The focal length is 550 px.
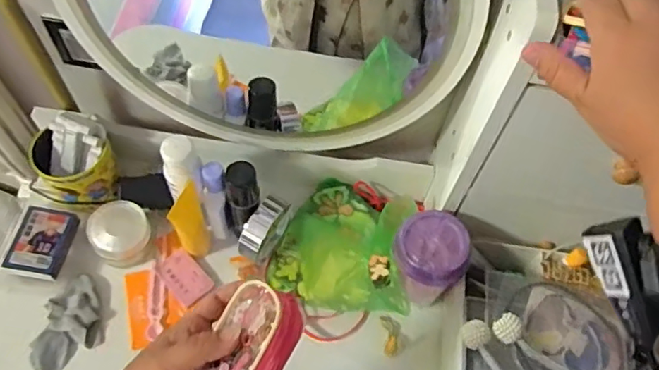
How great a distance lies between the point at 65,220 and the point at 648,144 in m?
0.618

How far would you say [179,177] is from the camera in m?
0.599

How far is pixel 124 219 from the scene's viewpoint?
653mm

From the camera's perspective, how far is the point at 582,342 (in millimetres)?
556

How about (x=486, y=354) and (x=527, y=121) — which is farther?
(x=527, y=121)

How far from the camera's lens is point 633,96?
0.301 meters

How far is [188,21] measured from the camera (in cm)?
154.3

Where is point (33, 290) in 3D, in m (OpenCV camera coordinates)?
(-0.347, 0.124, 0.645)

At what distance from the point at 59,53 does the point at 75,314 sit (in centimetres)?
31.1

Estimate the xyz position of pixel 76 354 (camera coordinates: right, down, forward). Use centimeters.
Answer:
(-28.6, 19.2, 62.3)

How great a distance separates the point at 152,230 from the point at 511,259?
44.5 centimetres

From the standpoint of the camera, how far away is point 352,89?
0.732 meters

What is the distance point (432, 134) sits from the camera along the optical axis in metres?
0.695

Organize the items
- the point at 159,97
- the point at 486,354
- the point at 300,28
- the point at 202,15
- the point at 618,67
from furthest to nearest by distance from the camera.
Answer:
the point at 202,15 → the point at 300,28 → the point at 159,97 → the point at 486,354 → the point at 618,67

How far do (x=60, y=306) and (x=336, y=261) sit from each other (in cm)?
33.5

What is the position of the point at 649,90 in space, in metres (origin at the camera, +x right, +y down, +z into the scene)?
(0.171, -0.051, 0.293)

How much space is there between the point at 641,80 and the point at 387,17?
2.165ft

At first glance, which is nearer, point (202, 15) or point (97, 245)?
point (97, 245)

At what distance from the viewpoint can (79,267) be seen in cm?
67.3

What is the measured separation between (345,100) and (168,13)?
82.6cm

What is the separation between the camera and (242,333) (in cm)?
37.5

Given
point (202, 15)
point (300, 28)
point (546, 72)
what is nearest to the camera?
point (546, 72)

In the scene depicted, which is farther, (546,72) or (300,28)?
(300,28)
